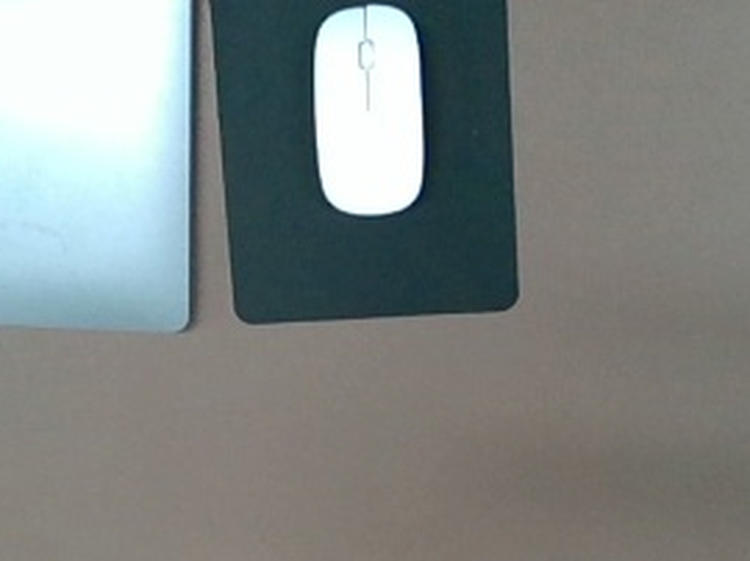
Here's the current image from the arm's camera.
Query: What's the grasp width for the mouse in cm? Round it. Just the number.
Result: 6
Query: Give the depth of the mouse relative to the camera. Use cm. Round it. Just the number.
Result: 59
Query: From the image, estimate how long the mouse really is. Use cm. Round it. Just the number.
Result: 11
